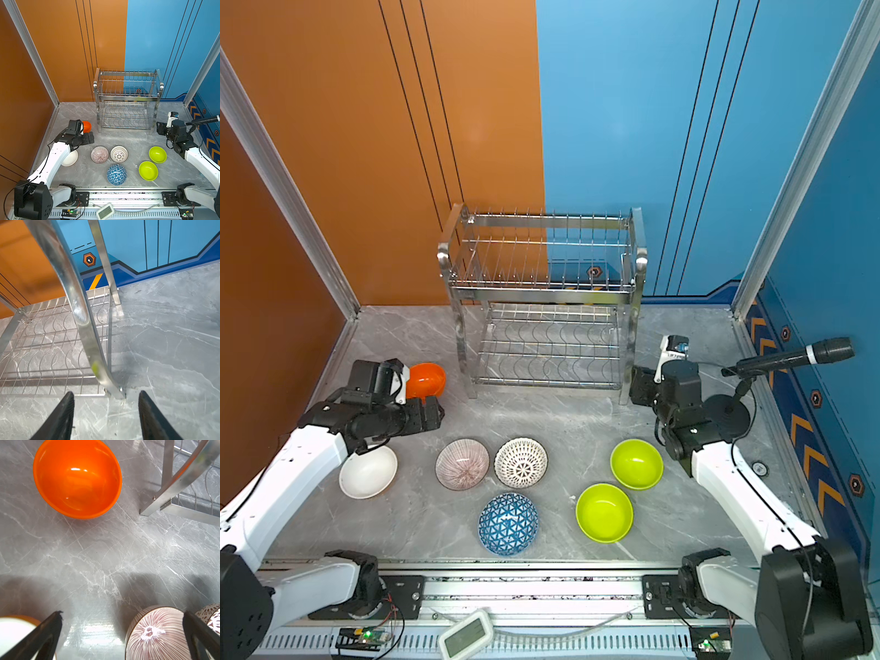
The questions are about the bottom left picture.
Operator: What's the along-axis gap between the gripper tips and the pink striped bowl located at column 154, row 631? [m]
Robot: 0.068 m
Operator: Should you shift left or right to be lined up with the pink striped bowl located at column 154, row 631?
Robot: right
